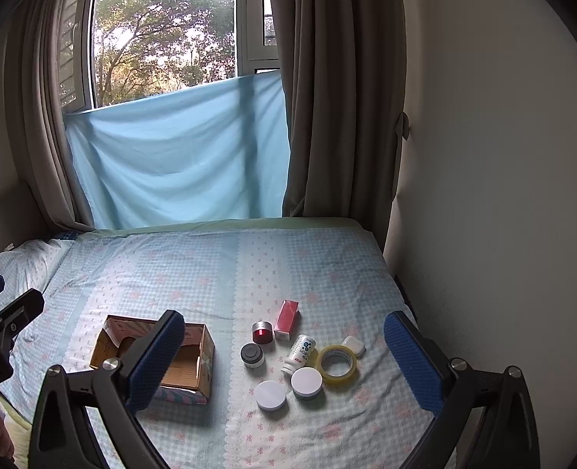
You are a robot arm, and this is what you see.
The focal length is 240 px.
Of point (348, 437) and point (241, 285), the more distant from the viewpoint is point (241, 285).
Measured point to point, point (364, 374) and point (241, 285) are 0.46 m apart.
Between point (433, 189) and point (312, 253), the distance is 0.49 m.
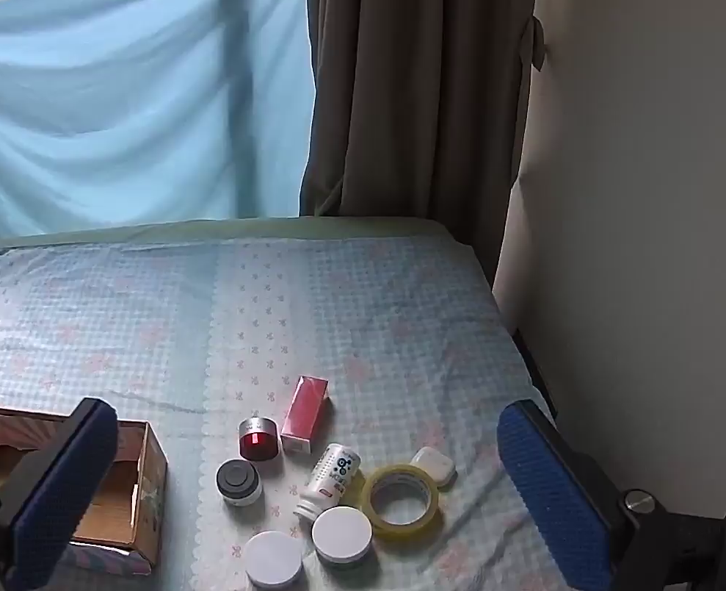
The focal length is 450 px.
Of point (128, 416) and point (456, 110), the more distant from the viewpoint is point (456, 110).
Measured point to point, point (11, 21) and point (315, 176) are 0.93 m apart.
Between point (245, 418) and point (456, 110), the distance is 0.75 m.
